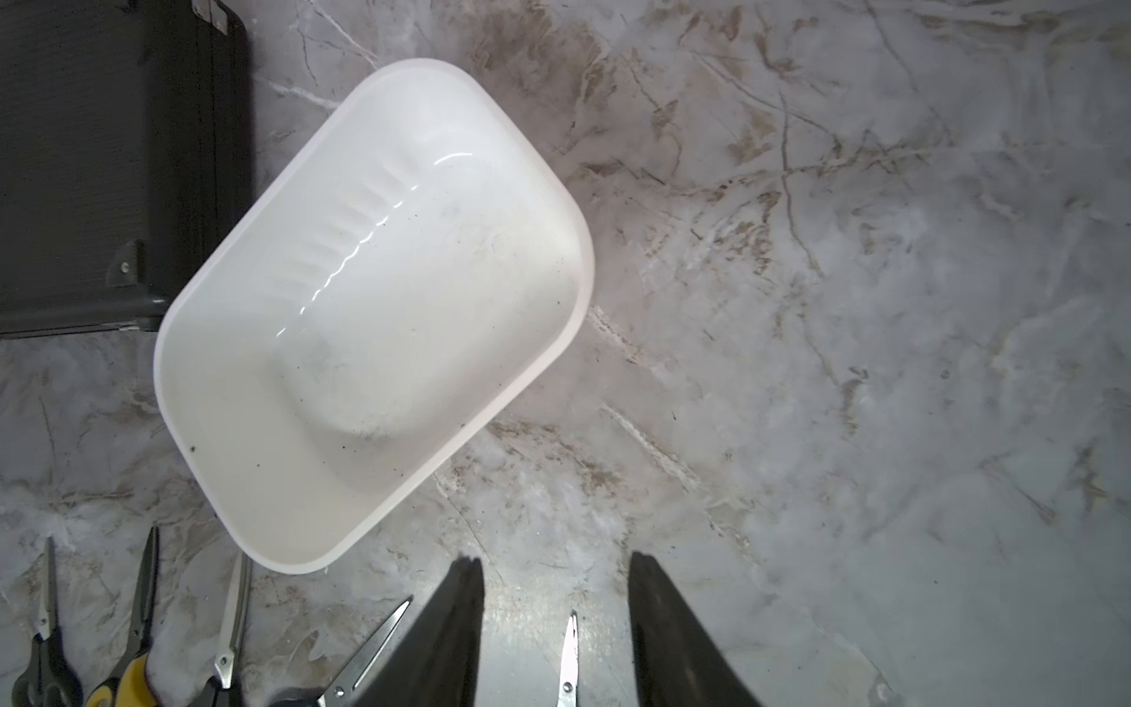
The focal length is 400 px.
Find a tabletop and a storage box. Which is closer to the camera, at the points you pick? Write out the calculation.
Tabletop: pixel (857, 244), depth ~ 21.4 cm
Storage box: pixel (379, 342), depth ~ 27.1 cm
Depths: 21.4 < 27.1
Answer: tabletop
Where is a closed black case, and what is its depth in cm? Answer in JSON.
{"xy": [92, 152], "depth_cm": 24.3}
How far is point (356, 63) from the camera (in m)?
0.28
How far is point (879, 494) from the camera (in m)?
0.21
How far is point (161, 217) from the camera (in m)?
0.23
